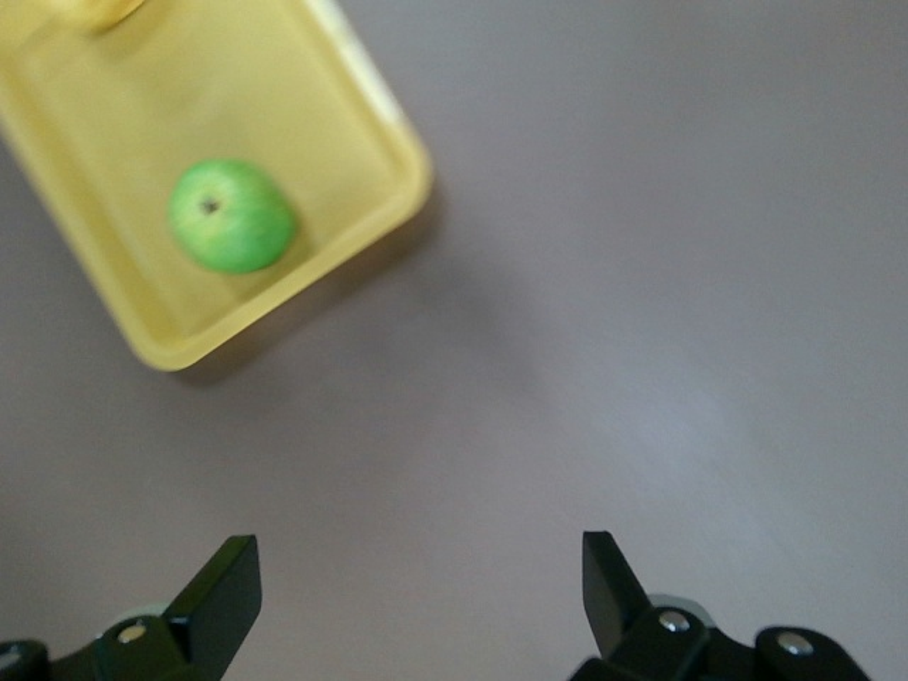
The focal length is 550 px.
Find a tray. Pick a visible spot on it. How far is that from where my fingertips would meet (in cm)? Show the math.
Where the fingertips would meet: at (421, 542), depth ≈ 16.4 cm
Tray: at (270, 84), depth ≈ 41.7 cm
Forward = object depth - fingertip depth = 41.7 - 16.4 = 25.3 cm
Right of the fingertips ≈ -13.2 cm
Down from the fingertips ≈ -25.7 cm
Distance = √(forward² + right² + down²) = √(25.3² + (-13.2)² + (-25.7)²) = 38.4 cm
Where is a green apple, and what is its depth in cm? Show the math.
Pixel: (231, 216)
Opposite edges: (190, 256), (269, 177)
Apparent size = √((269 - 190)² + (256 - 177)²) = 112 px
Actual size ≈ 7.5 cm
Depth = focal length · actual size / apparent size = 550 · 7.5 / 112 = 36.8 cm
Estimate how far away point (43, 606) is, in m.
0.474
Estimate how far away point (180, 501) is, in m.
0.448
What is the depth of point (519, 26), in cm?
38.8
